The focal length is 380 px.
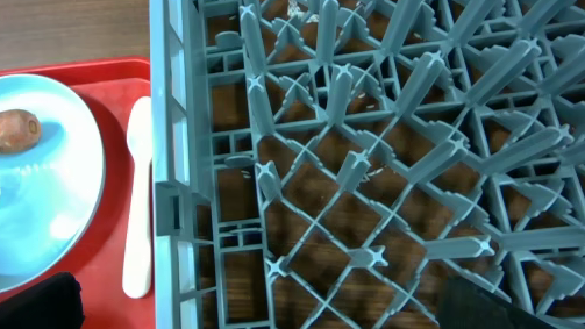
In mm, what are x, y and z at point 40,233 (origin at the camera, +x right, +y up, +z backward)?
(-207, -57, -292)

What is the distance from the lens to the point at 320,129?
0.303 metres

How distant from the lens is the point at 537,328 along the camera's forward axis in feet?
0.230

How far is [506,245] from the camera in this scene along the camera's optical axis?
10.65 inches

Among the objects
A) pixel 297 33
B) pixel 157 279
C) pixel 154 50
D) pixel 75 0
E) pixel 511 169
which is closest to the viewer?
pixel 157 279

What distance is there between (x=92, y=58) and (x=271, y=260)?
0.820ft

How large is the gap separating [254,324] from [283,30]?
0.222 metres

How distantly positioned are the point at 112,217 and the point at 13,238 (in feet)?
0.281

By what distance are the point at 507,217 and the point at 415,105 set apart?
3.98 inches

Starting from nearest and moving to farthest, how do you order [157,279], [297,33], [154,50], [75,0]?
[157,279] < [154,50] < [297,33] < [75,0]

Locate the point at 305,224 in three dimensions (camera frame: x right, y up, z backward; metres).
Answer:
(0.009, -0.045, -0.289)

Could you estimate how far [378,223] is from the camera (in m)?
0.287

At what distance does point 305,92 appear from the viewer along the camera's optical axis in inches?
11.34

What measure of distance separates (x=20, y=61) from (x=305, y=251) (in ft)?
1.063

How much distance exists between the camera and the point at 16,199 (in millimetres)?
299

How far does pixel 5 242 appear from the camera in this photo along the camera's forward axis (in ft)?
0.956

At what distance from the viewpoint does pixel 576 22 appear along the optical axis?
309mm

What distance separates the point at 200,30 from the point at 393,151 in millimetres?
189

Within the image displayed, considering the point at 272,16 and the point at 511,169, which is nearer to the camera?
the point at 511,169

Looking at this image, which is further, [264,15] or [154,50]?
[264,15]

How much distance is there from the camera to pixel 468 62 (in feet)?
1.025

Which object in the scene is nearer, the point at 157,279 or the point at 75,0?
the point at 157,279

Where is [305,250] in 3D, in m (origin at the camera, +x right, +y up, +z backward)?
(0.009, -0.064, -0.286)
